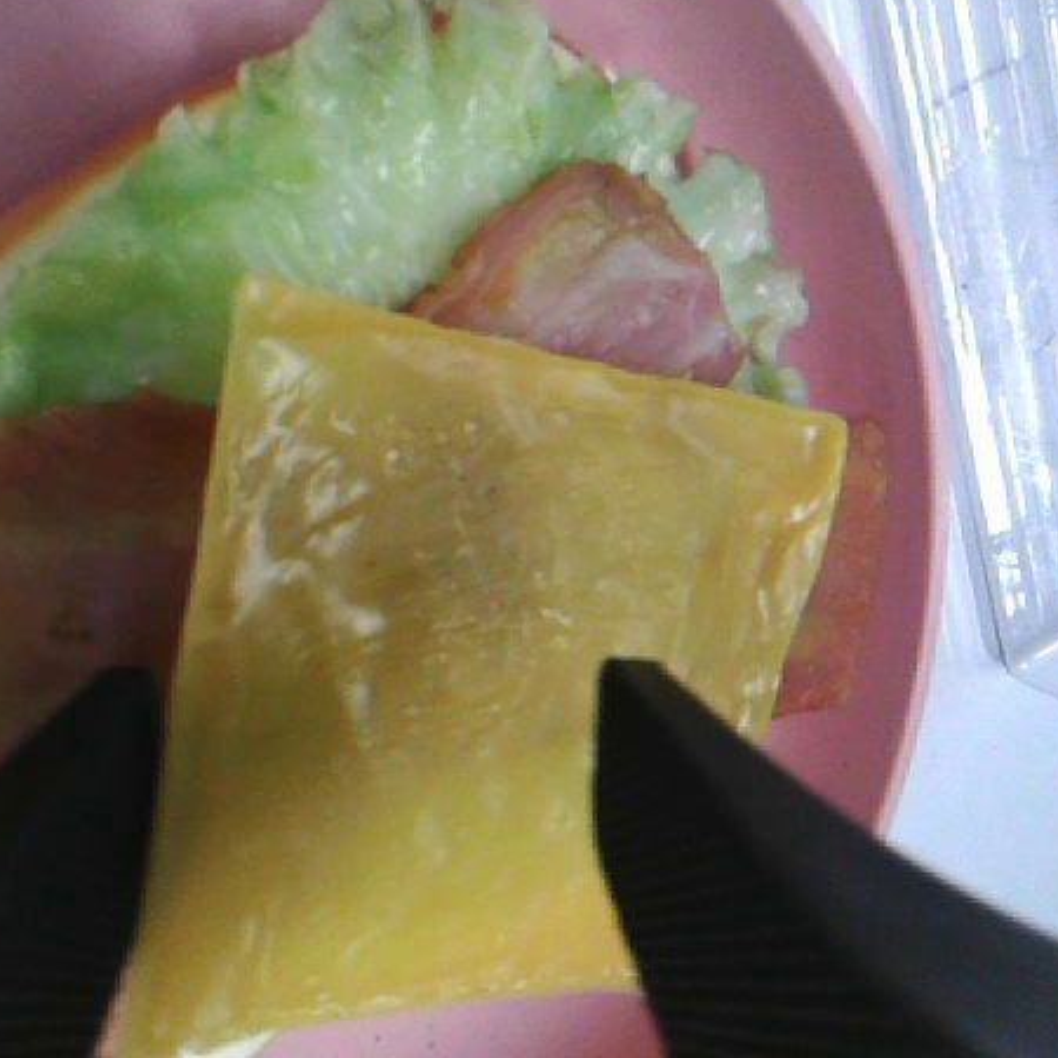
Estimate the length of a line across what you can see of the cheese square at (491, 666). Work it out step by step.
Real size ≈ 7.5 cm
Endpoints: (435, 1002), (544, 353)
Size in pixels = √((544 − 435)² + (1002 − 353)²) = 658 px
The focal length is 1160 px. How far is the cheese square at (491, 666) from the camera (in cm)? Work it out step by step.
Distance from the camera = focal length × real size / size in pixels = 1160 × 7.5 / 658 = 13.2 cm
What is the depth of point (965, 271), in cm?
21.5
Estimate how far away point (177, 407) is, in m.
0.122
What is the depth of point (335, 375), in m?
0.120
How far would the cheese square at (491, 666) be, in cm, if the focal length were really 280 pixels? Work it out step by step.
Distance from the camera = focal length × real size / size in pixels = 280 × 7.5 / 658 = 3.2 cm
